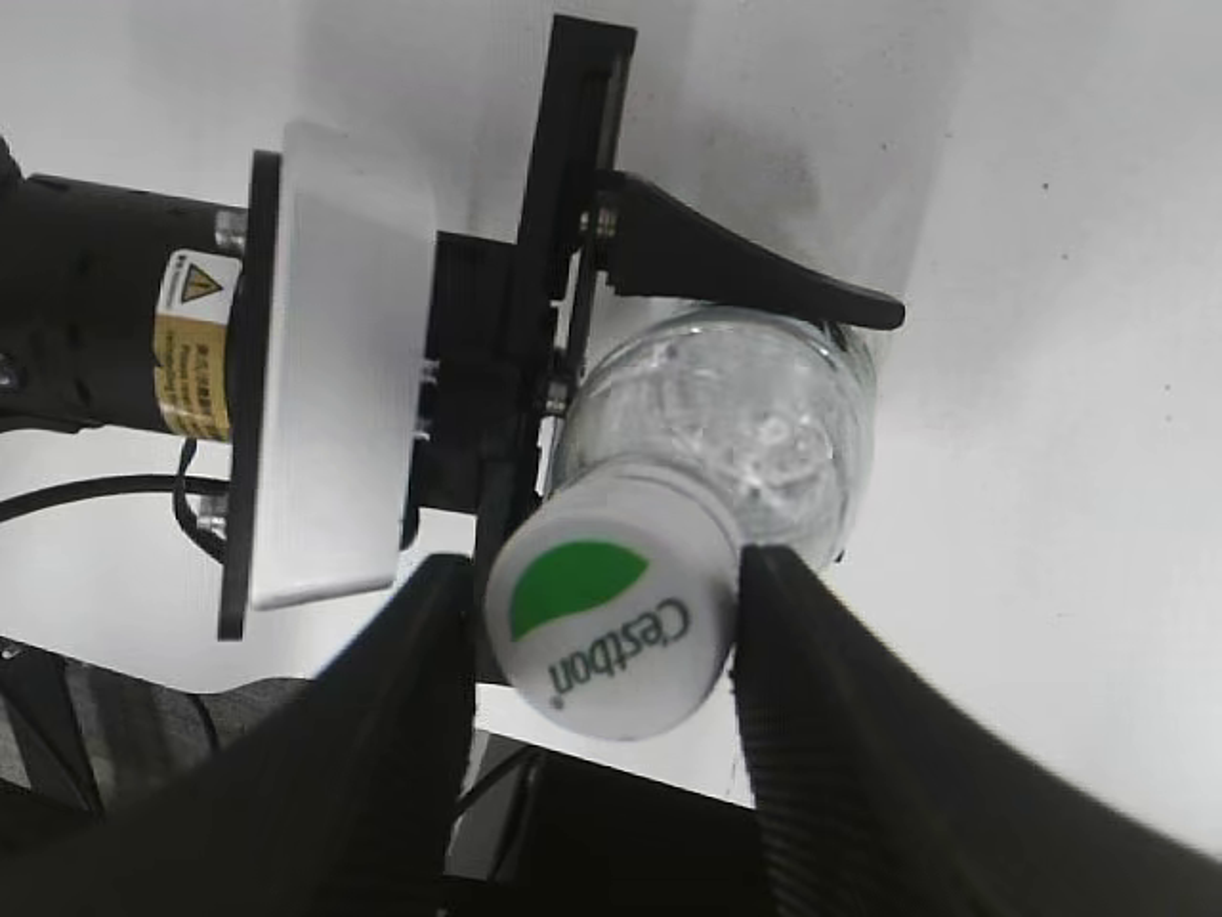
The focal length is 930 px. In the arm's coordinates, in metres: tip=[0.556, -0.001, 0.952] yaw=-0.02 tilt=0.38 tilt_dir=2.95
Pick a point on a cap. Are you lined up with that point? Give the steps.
Cap: pixel (611, 608)
Where the gripper would land: (612, 611)
Gap right in the picture ≈ 0.000 m
Gap up in the picture ≈ 0.001 m
Picture right, in the arm's axes = (cos(yaw), sin(yaw)) = (cos(-0.02), sin(-0.02)) = (1.000, -0.020)
Picture up, in the arm's axes = (-sin(yaw), cos(yaw)) = (0.020, 1.000)
Move = gap right × picture right + gap up × picture up = 0.000 × (1.000, -0.020) + 0.001 × (0.020, 1.000) = (0.000, 0.001) m
New position = tip + move = (0.556, -0.001) + (0.000, 0.001) = (0.556, 0.000) m
Distance to move = √(0.000² + 0.001²) = 0.001 m
Lined up (within 0.02 m)? 0.001 < 0.02, so yes
